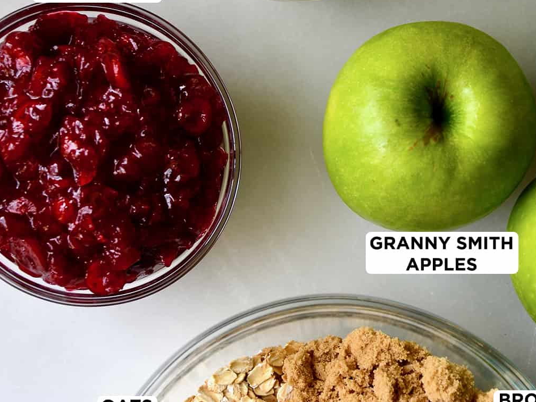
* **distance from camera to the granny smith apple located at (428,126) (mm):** 376
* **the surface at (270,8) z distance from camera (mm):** 441
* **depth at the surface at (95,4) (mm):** 420
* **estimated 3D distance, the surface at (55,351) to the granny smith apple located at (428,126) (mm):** 187
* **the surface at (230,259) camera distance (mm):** 443
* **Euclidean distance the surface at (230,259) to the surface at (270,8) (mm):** 108
